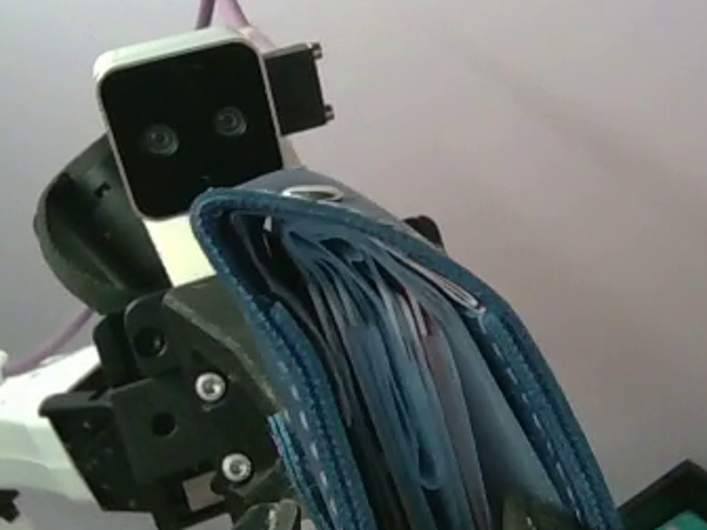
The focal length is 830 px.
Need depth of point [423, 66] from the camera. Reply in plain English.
64.2 centimeters.
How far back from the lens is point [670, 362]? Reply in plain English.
The camera is 77.3 centimeters from point [670, 362].
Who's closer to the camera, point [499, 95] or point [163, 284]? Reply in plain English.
Point [163, 284], I think.
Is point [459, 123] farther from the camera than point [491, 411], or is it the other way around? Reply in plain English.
I think point [459, 123].
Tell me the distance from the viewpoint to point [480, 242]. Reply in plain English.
It's roughly 71.3 centimeters from the lens.
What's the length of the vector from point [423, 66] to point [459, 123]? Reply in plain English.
The distance is about 5.5 centimeters.
